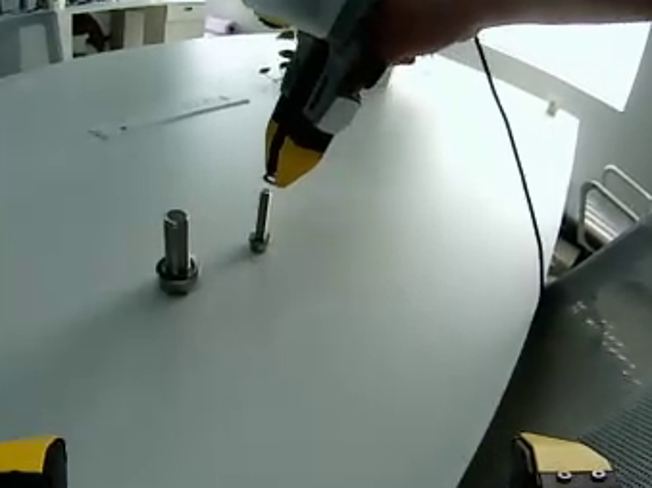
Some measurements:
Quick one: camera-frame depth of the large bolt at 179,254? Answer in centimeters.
The large bolt at 179,254 appears at a camera distance of 30 cm.
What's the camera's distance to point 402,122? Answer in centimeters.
The estimated depth of point 402,122 from the camera is 82 cm.
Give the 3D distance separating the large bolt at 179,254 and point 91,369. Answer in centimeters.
In the real scene, the large bolt at 179,254 and point 91,369 are separated by 11 cm, point to point.
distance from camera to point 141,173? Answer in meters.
Measured from the camera, point 141,173 is 0.46 m away.
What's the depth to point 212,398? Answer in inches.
Along the camera's viewing axis, point 212,398 is 10 in out.
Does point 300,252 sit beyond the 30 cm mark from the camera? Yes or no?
yes
